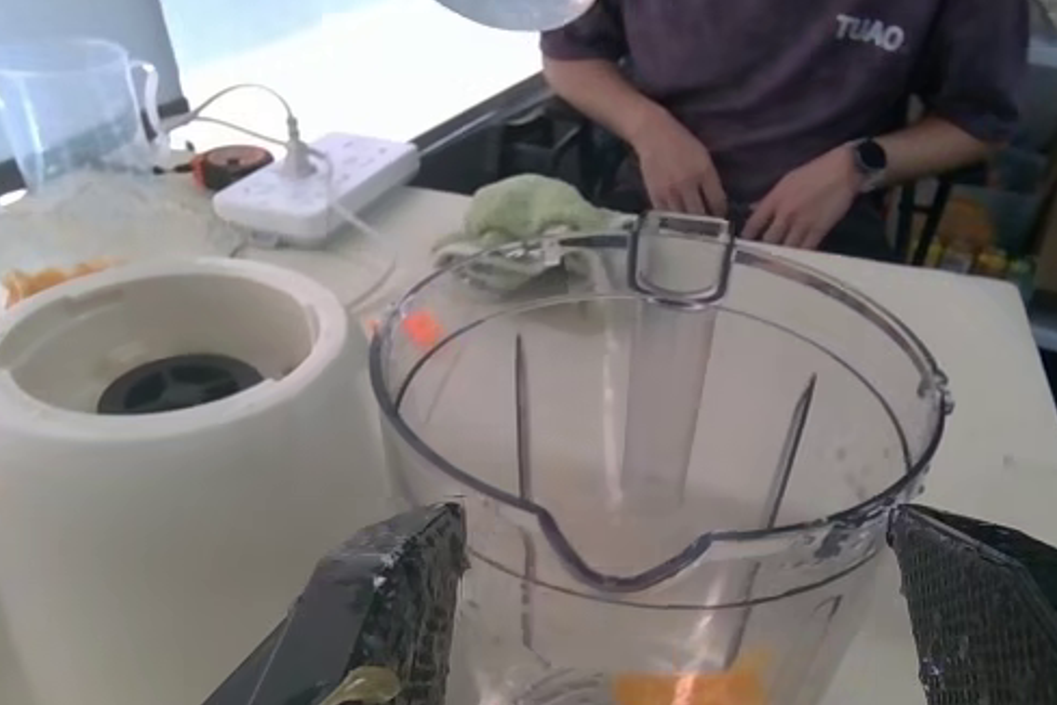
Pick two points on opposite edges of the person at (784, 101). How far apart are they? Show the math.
Real size ≈ 55.2 cm
Opposite edges: (567, 101), (1021, 101)
Apparent size = 1021 − 567 = 454 px
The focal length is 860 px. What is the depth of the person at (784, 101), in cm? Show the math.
Depth = focal length × real size ÷ apparent size = 860 × 55.2 ÷ 454 = 104.6 cm
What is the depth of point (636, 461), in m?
0.279
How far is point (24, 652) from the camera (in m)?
0.247
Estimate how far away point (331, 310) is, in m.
0.259
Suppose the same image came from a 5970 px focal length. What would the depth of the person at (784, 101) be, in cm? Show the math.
Depth = focal length × real size ÷ apparent size = 5970 × 55.2 ÷ 454 = 725.9 cm
